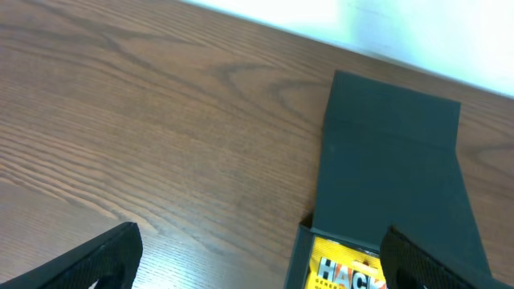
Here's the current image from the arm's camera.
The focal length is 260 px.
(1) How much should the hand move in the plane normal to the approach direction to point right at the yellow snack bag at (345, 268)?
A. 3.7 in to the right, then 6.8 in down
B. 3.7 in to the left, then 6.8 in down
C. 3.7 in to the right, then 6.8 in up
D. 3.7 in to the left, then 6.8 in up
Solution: A
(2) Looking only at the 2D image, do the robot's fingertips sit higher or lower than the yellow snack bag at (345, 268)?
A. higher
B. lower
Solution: A
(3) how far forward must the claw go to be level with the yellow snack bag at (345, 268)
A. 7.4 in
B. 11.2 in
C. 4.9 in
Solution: C
